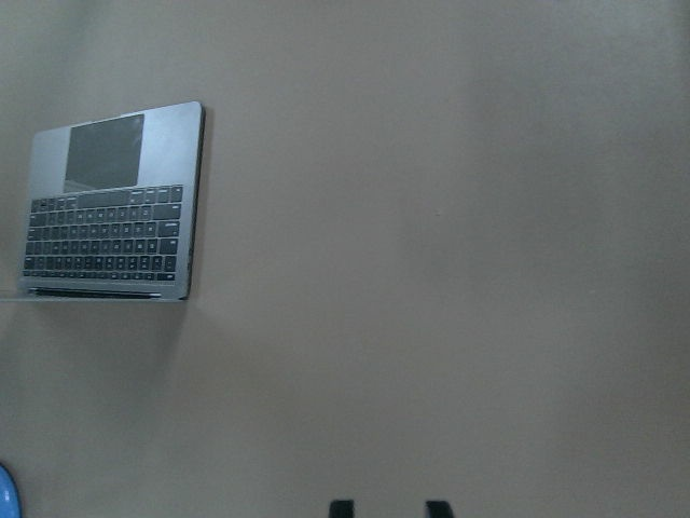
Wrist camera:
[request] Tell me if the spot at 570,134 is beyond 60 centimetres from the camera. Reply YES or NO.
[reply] NO
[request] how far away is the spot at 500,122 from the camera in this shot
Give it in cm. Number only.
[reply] 38.3
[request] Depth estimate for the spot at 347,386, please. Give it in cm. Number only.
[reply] 41.6
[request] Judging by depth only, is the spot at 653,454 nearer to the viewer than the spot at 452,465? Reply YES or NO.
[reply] YES
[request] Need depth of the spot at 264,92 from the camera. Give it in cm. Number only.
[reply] 49.9
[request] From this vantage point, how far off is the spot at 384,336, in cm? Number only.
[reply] 40.6
